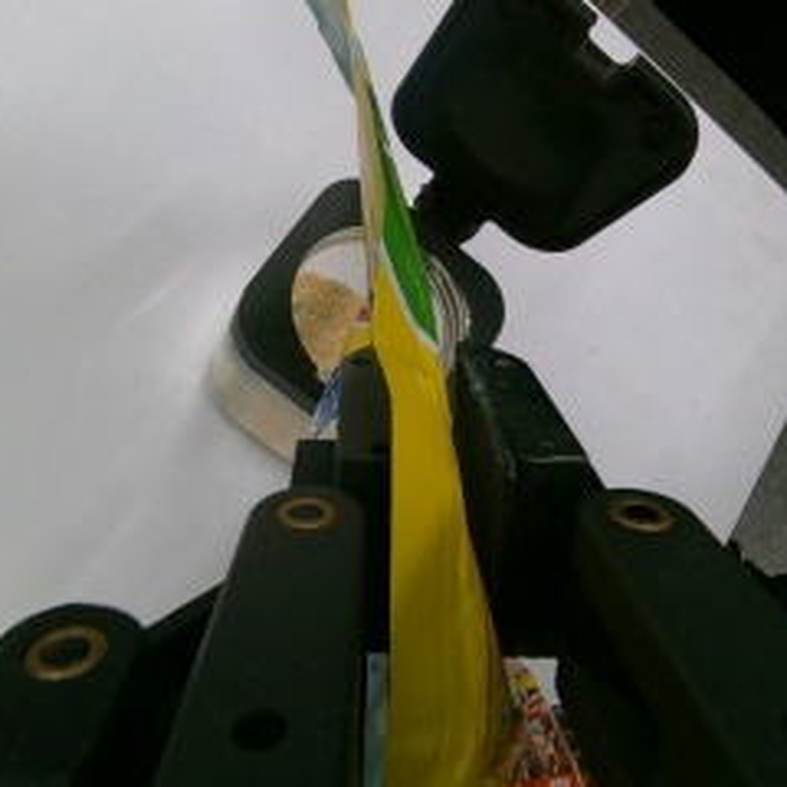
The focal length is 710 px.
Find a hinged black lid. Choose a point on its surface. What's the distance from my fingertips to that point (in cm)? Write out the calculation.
Where the fingertips would meet: at (422, 434), depth ≈ 11.2 cm
Hinged black lid: at (549, 129), depth ≈ 19.3 cm
Ahead = object depth − fingertip depth = 19.3 − 11.2 = 8.1 cm
Right of the fingertips ≈ 4.2 cm
Down from the fingertips ≈ -7.8 cm
Distance = √(ahead² + right² + down²) = √(8.1² + 4.2² + (-7.8)²) = 12.0 cm
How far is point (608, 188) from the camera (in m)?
0.197
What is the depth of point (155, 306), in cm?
28.1
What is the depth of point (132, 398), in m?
0.270
